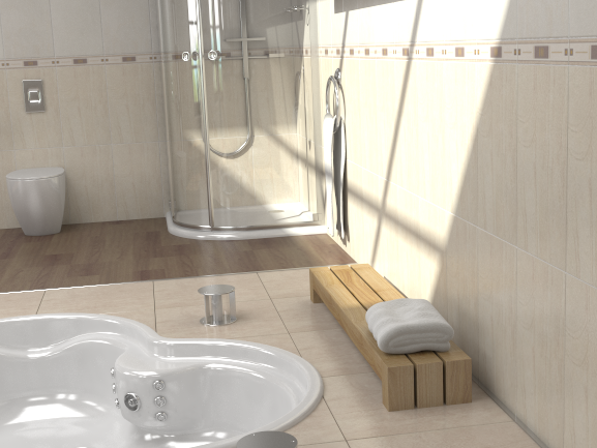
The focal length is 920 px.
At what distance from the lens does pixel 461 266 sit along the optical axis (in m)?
3.02

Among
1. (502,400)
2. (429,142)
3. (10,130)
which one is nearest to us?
(502,400)

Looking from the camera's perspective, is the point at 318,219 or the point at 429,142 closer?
the point at 429,142

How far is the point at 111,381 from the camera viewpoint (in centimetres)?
371

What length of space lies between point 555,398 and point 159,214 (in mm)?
4037

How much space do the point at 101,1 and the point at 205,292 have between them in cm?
281

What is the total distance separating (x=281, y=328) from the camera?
357 centimetres

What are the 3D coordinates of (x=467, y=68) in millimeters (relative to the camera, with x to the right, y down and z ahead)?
(521, -479, 2833)

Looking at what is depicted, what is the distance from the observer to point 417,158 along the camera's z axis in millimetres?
3424

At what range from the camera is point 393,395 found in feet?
8.91

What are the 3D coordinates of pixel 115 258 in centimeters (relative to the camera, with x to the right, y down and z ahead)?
(-98, 18, 492)

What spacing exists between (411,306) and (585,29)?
122 cm

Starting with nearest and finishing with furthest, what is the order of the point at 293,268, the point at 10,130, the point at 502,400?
the point at 502,400
the point at 293,268
the point at 10,130

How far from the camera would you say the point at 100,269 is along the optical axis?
4676 millimetres

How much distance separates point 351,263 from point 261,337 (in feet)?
3.96

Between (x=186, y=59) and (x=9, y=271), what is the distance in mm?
1500

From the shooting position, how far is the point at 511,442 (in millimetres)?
2481

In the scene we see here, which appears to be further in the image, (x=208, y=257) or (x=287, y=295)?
(x=208, y=257)

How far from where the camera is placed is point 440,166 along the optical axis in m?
3.16

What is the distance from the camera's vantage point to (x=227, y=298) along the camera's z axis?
12.0 feet

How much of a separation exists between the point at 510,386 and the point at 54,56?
13.3ft

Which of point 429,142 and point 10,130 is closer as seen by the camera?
point 429,142

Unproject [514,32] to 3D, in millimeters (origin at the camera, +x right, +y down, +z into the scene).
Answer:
(579, -512, 2455)
